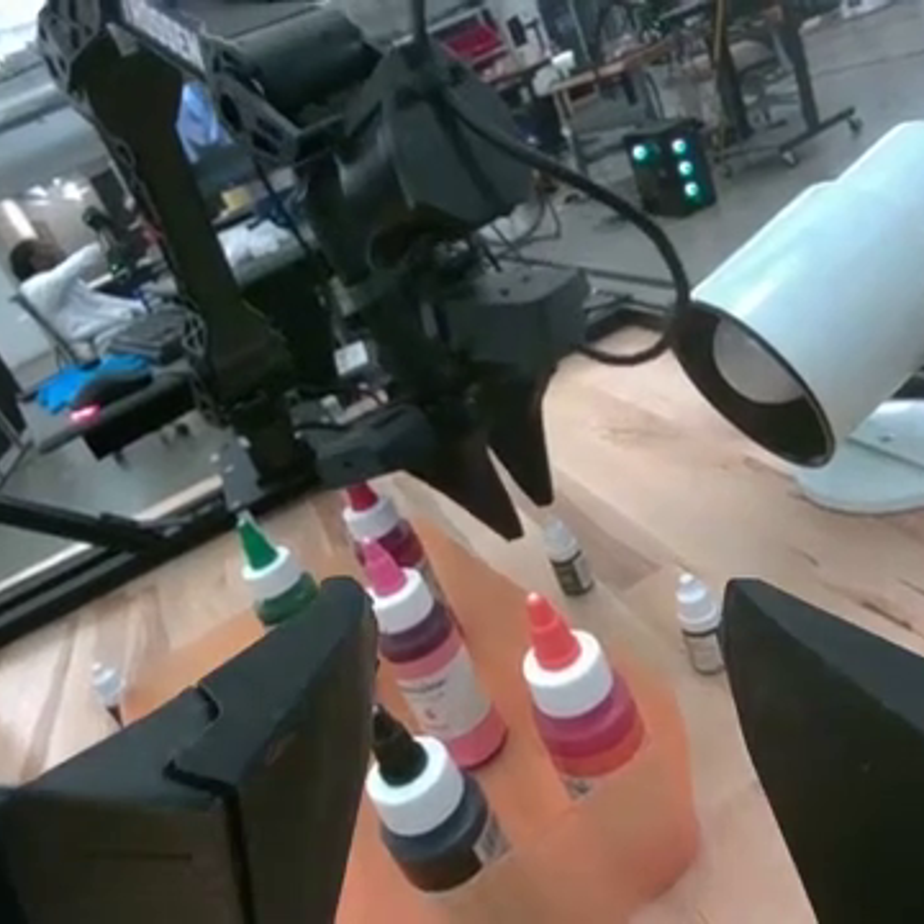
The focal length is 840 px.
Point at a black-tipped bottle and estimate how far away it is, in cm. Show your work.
Position in the image: (437, 825)
Endpoints: (380, 821), (458, 772)
Apparent size = sqrt((458 - 380)^2 + (821 - 772)^2) = 92 px
Physical size ≈ 2.8 cm
Distance from the camera = focal length * physical size / apparent size = 840 * 2.8 / 92 = 25.6 cm
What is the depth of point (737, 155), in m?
4.299
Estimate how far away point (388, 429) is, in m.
0.379
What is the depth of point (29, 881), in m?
0.036
